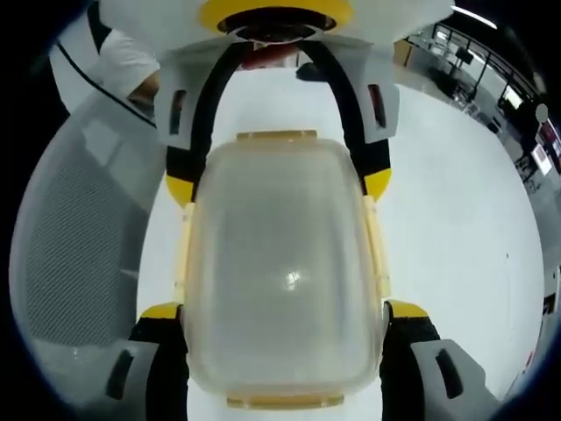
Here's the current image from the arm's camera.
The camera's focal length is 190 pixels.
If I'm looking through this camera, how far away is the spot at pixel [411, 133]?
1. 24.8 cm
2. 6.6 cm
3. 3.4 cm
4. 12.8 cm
1
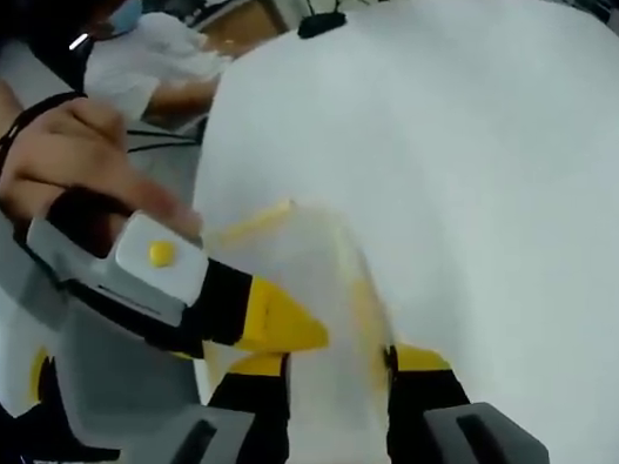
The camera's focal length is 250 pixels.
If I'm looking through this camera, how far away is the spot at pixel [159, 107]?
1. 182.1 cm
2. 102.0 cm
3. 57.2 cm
3
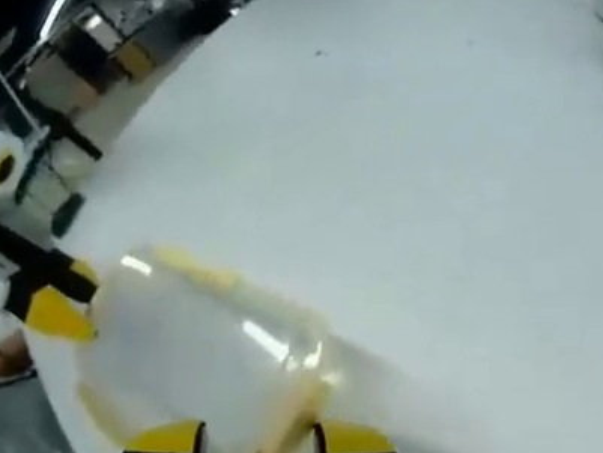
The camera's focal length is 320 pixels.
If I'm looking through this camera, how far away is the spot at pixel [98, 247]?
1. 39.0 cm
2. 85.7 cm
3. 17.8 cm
1
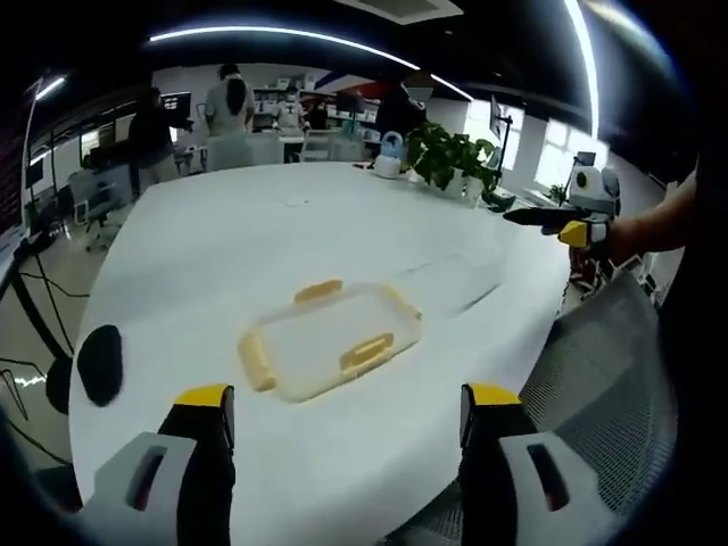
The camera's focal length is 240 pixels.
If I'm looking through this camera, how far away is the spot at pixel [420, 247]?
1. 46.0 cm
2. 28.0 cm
1
